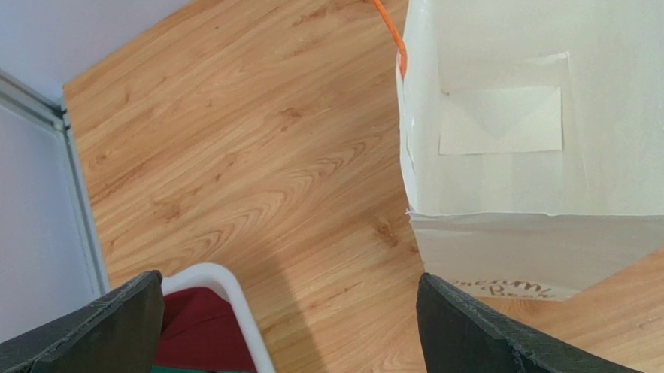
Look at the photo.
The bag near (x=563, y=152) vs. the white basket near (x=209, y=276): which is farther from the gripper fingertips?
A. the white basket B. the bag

B. the bag

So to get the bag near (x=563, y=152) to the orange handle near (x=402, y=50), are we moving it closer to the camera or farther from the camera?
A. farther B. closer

B. closer

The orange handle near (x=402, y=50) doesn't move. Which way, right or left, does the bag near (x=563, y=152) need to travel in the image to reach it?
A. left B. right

A. left

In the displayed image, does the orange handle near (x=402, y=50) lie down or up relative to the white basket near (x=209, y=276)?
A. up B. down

A. up

